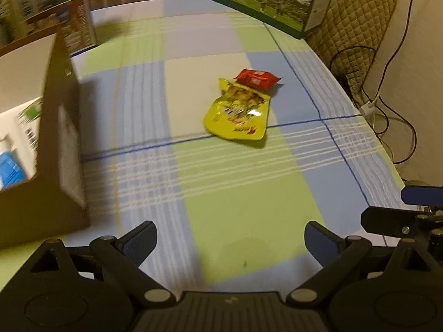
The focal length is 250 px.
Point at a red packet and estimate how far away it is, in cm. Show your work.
Position in the image: (257, 78)
Edge pixels: (239, 73), (274, 85)
Span in pixels = √((274 − 239)² + (85 − 73)²) = 37 px
Physical span ≈ 5.6 cm
Distance = focal length × physical span / span in pixels = 250 × 5.6 / 37 = 37.8 cm
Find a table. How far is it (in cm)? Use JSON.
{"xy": [244, 192], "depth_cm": 28.1}
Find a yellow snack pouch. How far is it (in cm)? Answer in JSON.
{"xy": [237, 113], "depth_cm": 32.3}
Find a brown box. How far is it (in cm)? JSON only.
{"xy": [60, 158], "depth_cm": 19.0}
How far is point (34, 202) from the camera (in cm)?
15.2
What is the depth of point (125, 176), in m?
0.272
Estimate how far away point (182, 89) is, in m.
0.353
